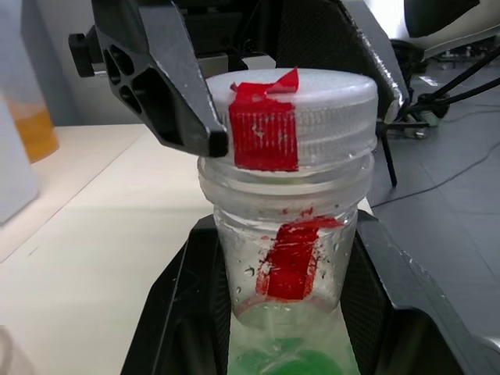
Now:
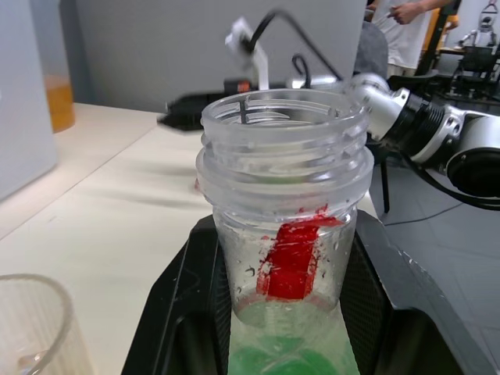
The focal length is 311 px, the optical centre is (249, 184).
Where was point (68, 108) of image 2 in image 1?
[48, 133]
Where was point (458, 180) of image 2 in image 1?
moved
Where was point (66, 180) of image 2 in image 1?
[51, 205]
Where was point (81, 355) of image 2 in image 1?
out of view
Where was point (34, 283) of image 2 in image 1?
out of view
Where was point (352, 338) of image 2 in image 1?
on the gripper
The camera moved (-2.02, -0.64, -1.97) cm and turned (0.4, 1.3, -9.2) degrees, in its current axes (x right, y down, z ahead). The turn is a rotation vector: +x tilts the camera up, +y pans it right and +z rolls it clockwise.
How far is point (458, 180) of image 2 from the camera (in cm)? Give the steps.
In image 1: it moved, so can't triangulate
Estimated depth ≈ 30.1 cm
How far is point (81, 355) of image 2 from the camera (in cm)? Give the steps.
In image 1: out of view, so can't triangulate
Estimated depth ≈ 14.4 cm
